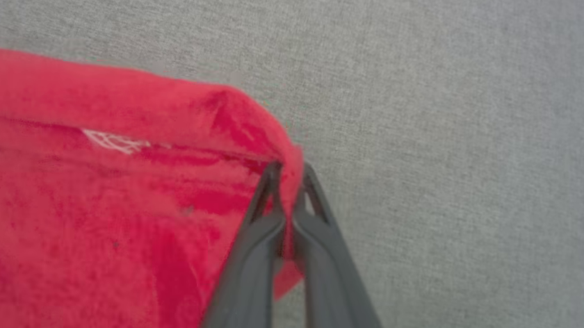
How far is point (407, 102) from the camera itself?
19.6 centimetres

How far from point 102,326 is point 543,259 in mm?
226

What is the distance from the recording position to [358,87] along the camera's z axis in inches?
7.62

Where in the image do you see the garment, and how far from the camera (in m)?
(14, 219), 0.151 m

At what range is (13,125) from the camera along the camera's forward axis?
0.508ft

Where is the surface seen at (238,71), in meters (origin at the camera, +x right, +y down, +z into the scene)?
(-0.029, -0.051, 0.185)

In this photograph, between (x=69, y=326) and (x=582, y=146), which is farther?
(x=582, y=146)

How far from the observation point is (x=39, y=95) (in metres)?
0.15

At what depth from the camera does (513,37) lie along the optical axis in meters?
0.23

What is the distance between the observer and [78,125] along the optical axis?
15.5 cm

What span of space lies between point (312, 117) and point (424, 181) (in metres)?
0.07

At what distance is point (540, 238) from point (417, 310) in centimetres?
8.5

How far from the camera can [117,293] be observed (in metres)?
0.15

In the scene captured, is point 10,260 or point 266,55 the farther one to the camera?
point 266,55

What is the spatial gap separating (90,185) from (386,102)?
159 mm

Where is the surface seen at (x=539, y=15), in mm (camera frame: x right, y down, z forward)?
(177, -106, 239)

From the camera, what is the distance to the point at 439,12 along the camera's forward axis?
0.22 meters
